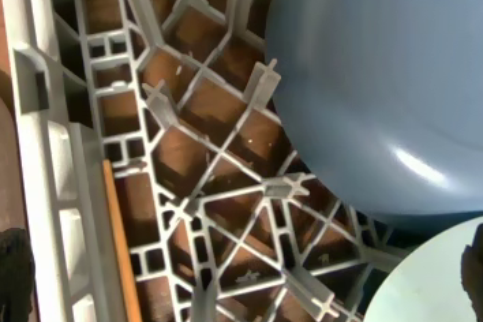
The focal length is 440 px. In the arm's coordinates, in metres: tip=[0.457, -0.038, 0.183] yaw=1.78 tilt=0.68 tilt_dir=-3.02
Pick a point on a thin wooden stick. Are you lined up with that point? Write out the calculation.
Thin wooden stick: pixel (122, 255)
Where the gripper would land if lowered vertically: (224, 234)
Error right in the image: about -0.058 m
Error up in the image: about -0.011 m
Image right, in the arm's axes = (cos(yaw), sin(yaw)) = (cos(1.78), sin(1.78)) = (-0.208, 0.978)
Image up, in the arm's axes = (-sin(yaw), cos(yaw)) = (-0.978, -0.208)
Move = error right * image right + error up * image up = -0.058 * (-0.208, 0.978) + (-0.011) * (-0.978, -0.208) = (0.023, -0.054) m
Target = tip + move = (0.457, -0.038) + (0.023, -0.054) = (0.480, -0.092) m
Length of the move = sqrt(0.023^2 + (-0.054)^2) = 0.059 m
Lined up (within 0.02 m)? 0.059 >= 0.02, so no
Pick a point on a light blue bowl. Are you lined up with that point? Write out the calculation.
Light blue bowl: pixel (450, 37)
Where the gripper would land if lowered vertically: (224, 234)
Error right in the image: about 0.101 m
Error up in the image: about 0.090 m
Image right, in the arm's axes = (cos(yaw), sin(yaw)) = (cos(1.78), sin(1.78)) = (-0.208, 0.978)
Image up, in the arm's axes = (-sin(yaw), cos(yaw)) = (-0.978, -0.208)
Move = error right * image right + error up * image up = 0.101 * (-0.208, 0.978) + 0.090 * (-0.978, -0.208) = (-0.109, 0.080) m
Target = tip + move = (0.457, -0.038) + (-0.109, 0.080) = (0.348, 0.042) m
Length of the move = sqrt((-0.109)^2 + 0.080^2) = 0.135 m
Lined up (within 0.02 m)? 0.135 >= 0.02, so no
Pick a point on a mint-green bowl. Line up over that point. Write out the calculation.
Mint-green bowl: pixel (420, 296)
Where the gripper would land if lowered vertically: (224, 234)
Error right in the image: about 0.083 m
Error up in the image: about -0.023 m
Image right, in the arm's axes = (cos(yaw), sin(yaw)) = (cos(1.78), sin(1.78)) = (-0.208, 0.978)
Image up, in the arm's axes = (-sin(yaw), cos(yaw)) = (-0.978, -0.208)
Move = error right * image right + error up * image up = 0.083 * (-0.208, 0.978) + (-0.023) * (-0.978, -0.208) = (0.005, 0.086) m
Target = tip + move = (0.457, -0.038) + (0.005, 0.086) = (0.462, 0.048) m
Length of the move = sqrt(0.005^2 + 0.086^2) = 0.086 m
Lined up before moving (within 0.02 m)? 0.086 >= 0.02, so no
